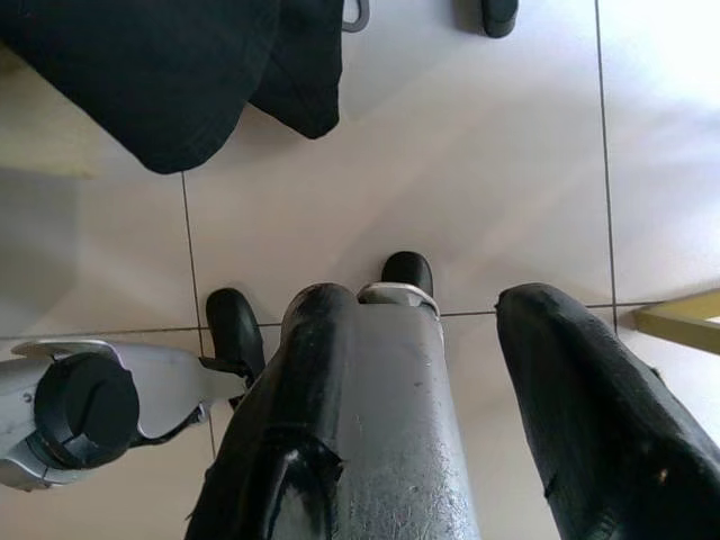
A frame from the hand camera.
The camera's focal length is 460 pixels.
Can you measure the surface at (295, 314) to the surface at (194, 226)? 63.5 centimetres
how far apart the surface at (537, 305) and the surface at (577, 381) 1.9 centimetres
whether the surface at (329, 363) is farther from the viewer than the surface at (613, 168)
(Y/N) N
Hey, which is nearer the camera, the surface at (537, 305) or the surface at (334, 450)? the surface at (334, 450)
